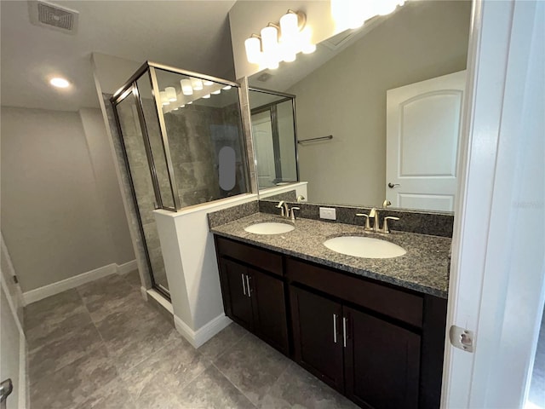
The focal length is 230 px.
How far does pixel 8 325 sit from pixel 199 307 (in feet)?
4.40

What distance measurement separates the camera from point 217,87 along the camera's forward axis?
1.94 m

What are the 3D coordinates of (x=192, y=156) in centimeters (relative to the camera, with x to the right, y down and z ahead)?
(-82, -49, 232)

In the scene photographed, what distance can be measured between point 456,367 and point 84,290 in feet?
11.7

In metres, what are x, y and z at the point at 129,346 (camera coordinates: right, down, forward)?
(-1.15, 1.14, 1.83)

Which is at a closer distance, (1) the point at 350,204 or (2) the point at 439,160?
(2) the point at 439,160

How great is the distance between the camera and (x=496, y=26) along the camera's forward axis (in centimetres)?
35

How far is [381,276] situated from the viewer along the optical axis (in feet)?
2.95

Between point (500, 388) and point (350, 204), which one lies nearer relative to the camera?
point (500, 388)

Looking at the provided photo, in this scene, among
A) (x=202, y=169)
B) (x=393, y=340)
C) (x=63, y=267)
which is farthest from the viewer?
(x=63, y=267)

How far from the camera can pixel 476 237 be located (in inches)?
16.9

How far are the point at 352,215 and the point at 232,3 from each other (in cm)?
180

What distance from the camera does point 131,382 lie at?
59.6 inches

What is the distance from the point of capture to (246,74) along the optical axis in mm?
1847

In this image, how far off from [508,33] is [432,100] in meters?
0.91

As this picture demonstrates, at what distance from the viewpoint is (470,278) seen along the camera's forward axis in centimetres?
45

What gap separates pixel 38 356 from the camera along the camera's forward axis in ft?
5.90

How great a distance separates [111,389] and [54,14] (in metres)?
2.42

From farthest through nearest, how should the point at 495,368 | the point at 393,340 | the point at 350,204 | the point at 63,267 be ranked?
the point at 63,267 → the point at 350,204 → the point at 393,340 → the point at 495,368

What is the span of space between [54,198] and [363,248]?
3375 millimetres

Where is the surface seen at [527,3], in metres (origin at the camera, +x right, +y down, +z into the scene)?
(0.37, -0.29, 0.33)

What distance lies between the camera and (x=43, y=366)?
170cm

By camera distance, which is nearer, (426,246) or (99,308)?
(426,246)
